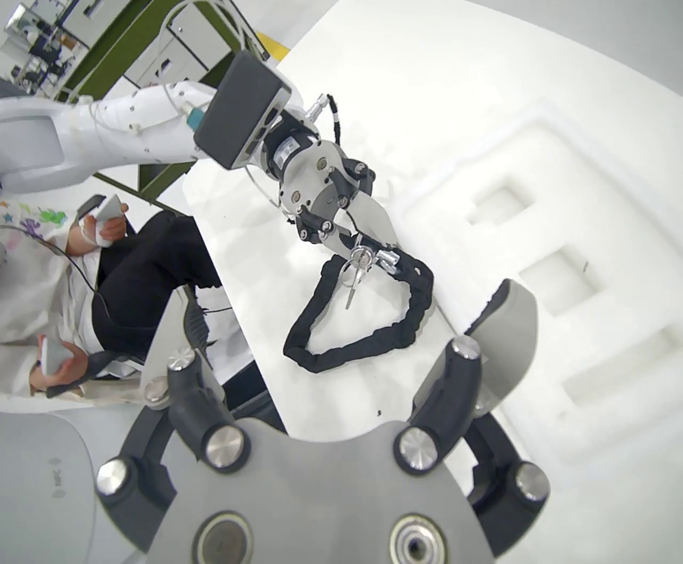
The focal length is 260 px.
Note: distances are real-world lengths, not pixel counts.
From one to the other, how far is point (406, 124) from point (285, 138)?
0.201 meters

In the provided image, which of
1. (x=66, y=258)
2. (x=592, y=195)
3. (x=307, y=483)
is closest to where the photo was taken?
(x=307, y=483)

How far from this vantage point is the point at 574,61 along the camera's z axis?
0.263 meters

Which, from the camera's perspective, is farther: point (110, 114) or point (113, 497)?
point (110, 114)

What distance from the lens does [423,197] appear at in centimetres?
28.4

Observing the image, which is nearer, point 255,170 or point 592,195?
point 592,195

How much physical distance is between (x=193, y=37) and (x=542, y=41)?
6.671 feet

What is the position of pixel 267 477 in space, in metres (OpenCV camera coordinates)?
(-0.014, 0.045, 0.055)

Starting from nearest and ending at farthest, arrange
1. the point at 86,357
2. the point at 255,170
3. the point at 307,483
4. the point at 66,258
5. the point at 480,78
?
the point at 307,483, the point at 480,78, the point at 255,170, the point at 86,357, the point at 66,258

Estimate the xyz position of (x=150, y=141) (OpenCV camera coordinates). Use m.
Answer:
(-0.210, -0.157, 0.290)

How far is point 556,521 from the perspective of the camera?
0.658 ft

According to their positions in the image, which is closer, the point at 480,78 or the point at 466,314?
the point at 466,314

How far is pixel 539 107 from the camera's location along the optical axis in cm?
23.9

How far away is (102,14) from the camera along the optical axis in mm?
1048

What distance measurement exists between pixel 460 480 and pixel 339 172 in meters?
0.319

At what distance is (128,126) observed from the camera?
0.280m

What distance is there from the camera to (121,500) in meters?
0.062

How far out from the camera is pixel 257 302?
41.4 cm

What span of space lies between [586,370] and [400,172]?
0.289 metres

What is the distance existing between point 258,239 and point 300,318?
0.174 meters

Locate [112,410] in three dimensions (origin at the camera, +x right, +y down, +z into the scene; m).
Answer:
(-0.301, 0.186, 0.340)

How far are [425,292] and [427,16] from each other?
454 mm

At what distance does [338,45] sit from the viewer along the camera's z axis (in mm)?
453
